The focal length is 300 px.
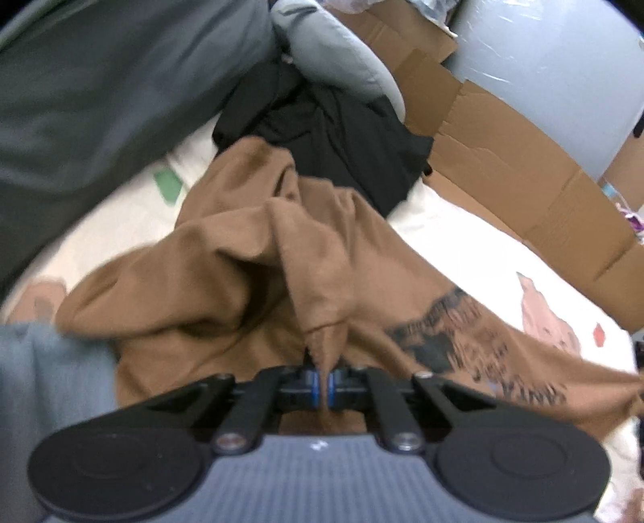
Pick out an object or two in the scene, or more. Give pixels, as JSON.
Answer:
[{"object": "brown shirt", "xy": [249, 257]}]

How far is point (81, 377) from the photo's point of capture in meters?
0.143

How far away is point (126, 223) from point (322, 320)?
0.772 feet

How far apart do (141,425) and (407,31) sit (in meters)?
0.643

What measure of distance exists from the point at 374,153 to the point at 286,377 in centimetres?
28.9

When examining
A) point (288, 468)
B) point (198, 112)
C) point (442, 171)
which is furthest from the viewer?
point (442, 171)

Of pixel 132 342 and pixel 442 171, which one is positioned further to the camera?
pixel 442 171

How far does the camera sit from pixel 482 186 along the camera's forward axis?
570 mm

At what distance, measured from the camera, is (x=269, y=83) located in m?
0.321

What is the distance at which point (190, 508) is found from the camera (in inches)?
1.49

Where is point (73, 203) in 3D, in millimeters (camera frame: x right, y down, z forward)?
(-250, -78, 217)

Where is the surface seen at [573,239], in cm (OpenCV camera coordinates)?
(59.4, -9.8, 51.6)

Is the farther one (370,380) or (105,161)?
(105,161)

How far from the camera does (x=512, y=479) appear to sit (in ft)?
0.132

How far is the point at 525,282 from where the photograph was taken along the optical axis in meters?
0.397

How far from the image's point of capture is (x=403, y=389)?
0.298 ft

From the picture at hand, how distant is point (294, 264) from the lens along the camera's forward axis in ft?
0.424
